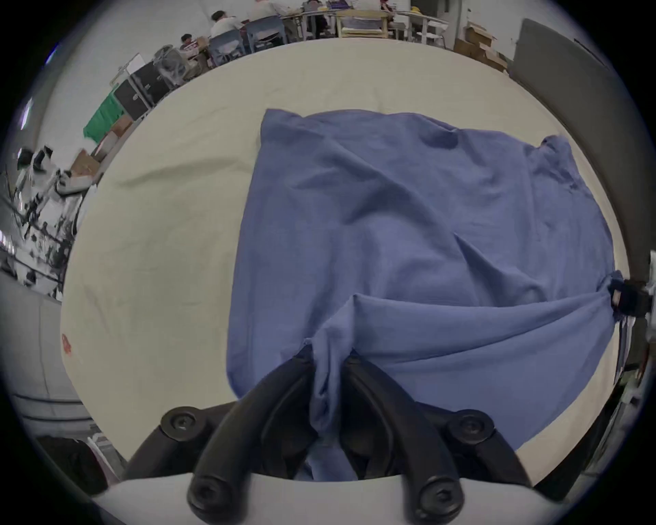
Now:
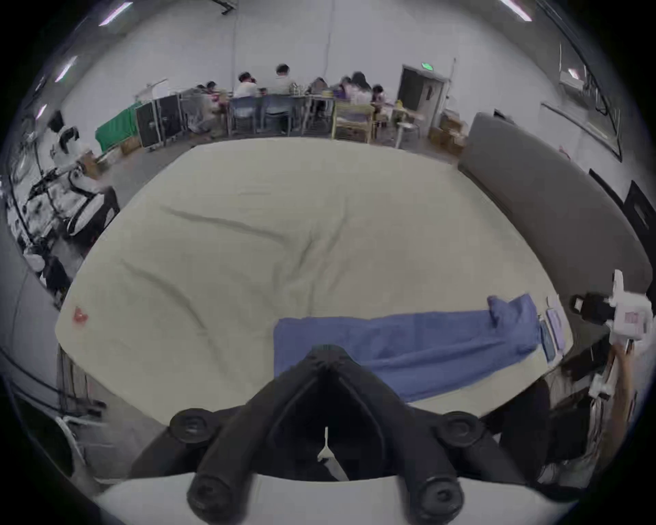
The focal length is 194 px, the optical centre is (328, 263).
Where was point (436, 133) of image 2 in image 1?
[464, 47]
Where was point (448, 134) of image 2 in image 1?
[478, 47]
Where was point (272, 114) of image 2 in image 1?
[261, 39]
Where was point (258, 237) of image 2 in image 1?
[202, 184]
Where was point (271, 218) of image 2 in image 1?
[232, 139]
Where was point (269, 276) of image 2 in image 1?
[213, 284]
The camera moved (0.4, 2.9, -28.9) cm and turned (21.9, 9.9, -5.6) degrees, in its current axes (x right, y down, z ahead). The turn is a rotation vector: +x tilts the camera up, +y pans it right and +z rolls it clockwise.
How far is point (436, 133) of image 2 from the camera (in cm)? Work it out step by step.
In image 1: (464, 47)
Lens distortion: too large to triangulate
Depth by eye ≈ 421.6 cm
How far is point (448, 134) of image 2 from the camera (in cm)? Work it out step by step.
In image 1: (478, 47)
Lens distortion: too large to triangulate
Depth by eye ≈ 386.5 cm
